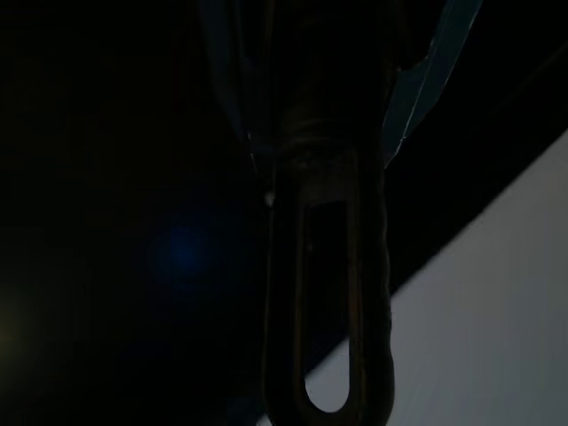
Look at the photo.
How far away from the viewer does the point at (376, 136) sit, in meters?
The camera is 0.065 m from the point at (376, 136).

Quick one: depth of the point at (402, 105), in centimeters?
Close to 7.1 cm.

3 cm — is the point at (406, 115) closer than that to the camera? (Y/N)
N

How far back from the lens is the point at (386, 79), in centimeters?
Somewhere near 6.7 cm.

